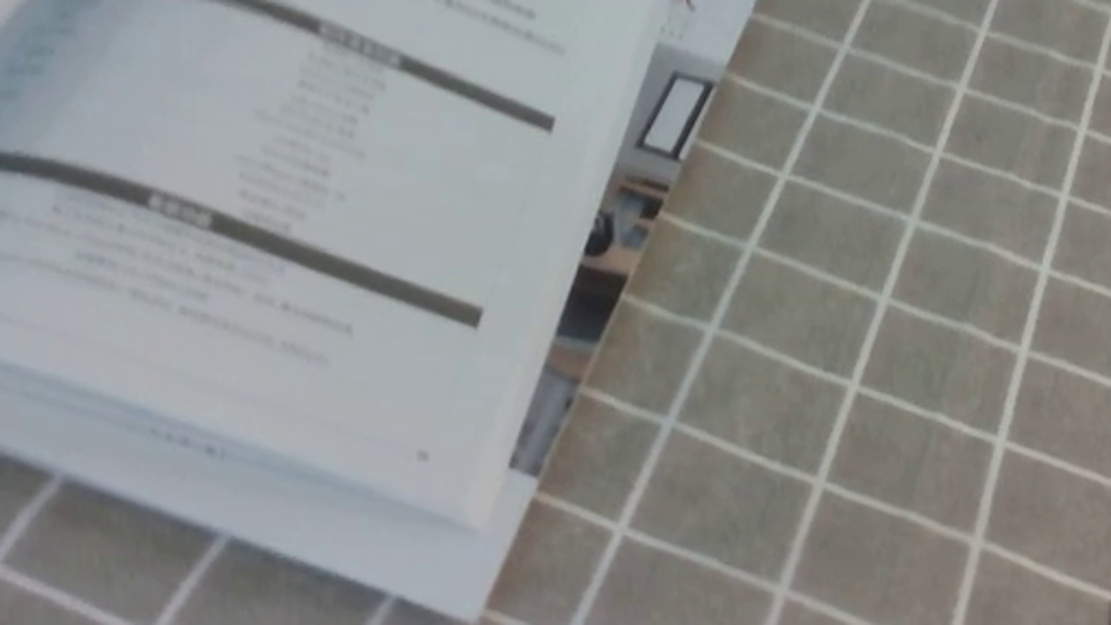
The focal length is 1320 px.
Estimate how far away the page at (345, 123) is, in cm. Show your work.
True span ≈ 19.4 cm
Edge pixels: (33, 15), (593, 209)
Apparent span = √((593 − 33)² + (209 − 15)²) = 593 px
Distance from the camera = focal length × true span / apparent span = 1320 × 19.4 / 593 = 43.2 cm
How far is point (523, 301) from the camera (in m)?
0.396
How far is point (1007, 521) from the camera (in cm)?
39.3
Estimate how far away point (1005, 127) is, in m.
0.499
